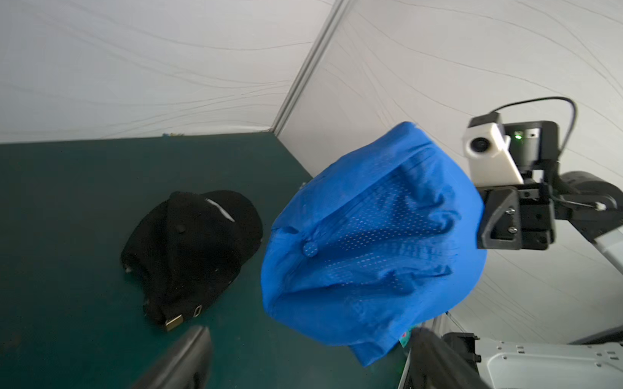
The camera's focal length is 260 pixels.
Compute the depth of point (533,176) in camera coordinates. Tell me briefly. Somewhere near 11.1 inches.
Which one is farther, camera-wise: point (177,104) or point (281,53)? Tell me briefly. Probably point (281,53).
How far off is point (291,186) from whoever took this picture? Tell me briefly. Depth: 29.8 inches.
Point (307,140) is it farther from camera than point (547,64)? yes
